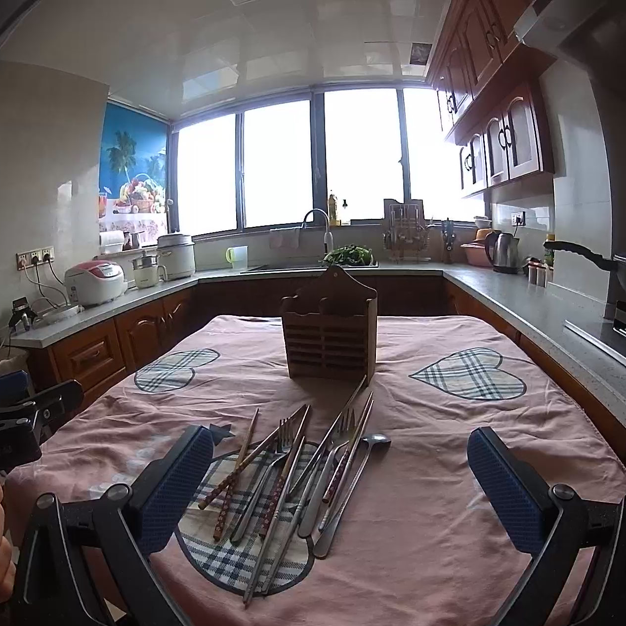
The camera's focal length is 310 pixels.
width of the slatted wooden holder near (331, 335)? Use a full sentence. In reality, the slatted wooden holder near (331, 335) is 15.2 centimetres wide.
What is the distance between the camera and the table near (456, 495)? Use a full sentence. The table near (456, 495) lies at roughly 24.9 centimetres from the camera.
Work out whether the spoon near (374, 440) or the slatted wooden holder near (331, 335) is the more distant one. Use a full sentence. As for the spoon near (374, 440) and the slatted wooden holder near (331, 335), the farther away is the slatted wooden holder.
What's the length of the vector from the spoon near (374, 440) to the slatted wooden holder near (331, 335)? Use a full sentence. The spoon near (374, 440) and the slatted wooden holder near (331, 335) sit about 19.5 centimetres from each other.
